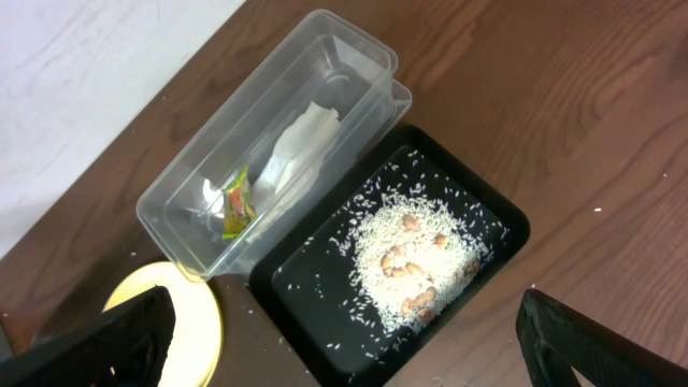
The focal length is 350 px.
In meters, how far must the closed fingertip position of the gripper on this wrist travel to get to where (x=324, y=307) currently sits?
0.33

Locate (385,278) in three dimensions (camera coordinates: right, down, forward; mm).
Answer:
(51, 100, 399)

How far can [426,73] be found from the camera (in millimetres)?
461

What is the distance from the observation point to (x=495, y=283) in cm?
37.3

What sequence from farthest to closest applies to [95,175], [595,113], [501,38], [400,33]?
1. [95,175]
2. [400,33]
3. [501,38]
4. [595,113]

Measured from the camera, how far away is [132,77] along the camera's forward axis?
527 mm

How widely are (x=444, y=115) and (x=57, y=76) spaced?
50.8 cm

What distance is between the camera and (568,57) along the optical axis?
1.378 feet

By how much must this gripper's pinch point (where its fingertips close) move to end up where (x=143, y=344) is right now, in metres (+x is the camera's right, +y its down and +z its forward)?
(-0.047, 0.002, -0.012)

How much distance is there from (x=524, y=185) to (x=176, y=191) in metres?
0.41

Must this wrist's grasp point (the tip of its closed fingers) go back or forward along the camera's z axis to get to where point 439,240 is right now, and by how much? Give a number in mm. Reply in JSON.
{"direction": "forward", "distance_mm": 301}

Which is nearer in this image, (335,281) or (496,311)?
(496,311)

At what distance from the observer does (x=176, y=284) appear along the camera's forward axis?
18.22 inches

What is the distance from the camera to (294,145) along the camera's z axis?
0.45 m

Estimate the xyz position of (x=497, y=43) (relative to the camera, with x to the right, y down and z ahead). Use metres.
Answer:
(0.202, -0.191, 0.448)

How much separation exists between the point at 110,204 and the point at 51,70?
198 millimetres

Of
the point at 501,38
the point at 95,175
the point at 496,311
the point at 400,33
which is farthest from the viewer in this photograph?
the point at 95,175

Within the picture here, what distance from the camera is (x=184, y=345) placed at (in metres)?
0.44

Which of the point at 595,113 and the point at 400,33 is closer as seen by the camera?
the point at 595,113

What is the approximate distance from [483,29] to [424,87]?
11.1 cm

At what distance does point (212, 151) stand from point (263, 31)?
0.791ft

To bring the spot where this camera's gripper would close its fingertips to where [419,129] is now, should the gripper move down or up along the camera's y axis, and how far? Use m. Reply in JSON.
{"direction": "up", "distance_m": 0.111}

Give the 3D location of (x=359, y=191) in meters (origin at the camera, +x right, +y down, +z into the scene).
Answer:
(0.023, 0.000, 0.436)

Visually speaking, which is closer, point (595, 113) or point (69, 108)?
point (595, 113)

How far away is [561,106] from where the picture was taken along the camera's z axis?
40.6 cm

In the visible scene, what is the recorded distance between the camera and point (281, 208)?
38.0 cm

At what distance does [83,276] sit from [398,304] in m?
0.46
